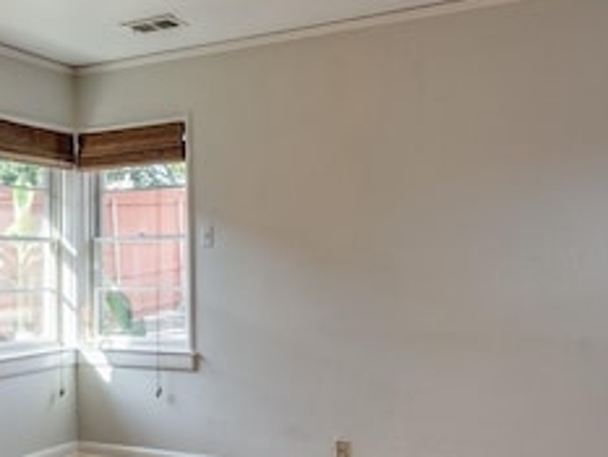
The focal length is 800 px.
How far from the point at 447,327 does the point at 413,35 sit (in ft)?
5.05

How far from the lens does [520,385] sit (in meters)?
4.01

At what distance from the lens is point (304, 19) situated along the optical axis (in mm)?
4360

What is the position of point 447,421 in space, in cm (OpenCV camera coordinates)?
(72, 99, 416)

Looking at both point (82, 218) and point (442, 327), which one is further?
point (82, 218)

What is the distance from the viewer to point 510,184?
4062 mm

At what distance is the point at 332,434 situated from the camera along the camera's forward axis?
4.41 meters

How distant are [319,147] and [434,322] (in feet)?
3.77

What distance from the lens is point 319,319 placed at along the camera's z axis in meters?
4.47

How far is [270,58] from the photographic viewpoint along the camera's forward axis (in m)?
4.62

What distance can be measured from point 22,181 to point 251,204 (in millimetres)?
1466

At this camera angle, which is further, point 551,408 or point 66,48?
point 66,48

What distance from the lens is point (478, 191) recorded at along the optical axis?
413 centimetres

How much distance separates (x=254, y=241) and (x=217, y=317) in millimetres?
515

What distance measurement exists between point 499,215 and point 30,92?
289 cm

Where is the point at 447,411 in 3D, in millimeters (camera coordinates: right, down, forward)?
(719, 941, 4159)

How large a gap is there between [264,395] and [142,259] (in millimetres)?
1218

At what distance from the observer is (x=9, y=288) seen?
4.69 metres

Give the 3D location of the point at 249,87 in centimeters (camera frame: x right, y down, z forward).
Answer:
(-34, -83, 468)

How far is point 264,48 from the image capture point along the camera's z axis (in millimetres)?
4638
